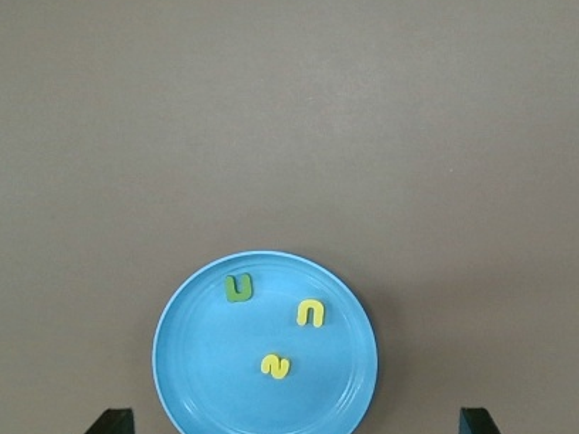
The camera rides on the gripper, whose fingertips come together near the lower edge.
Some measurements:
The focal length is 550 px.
Measured sideways from the fingers, the position of the round mid-blue plate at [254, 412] is 2.4 inches left.
Ignoring sideways offset, the round mid-blue plate is ahead of the fingertips along the approach axis by 12.7 inches.
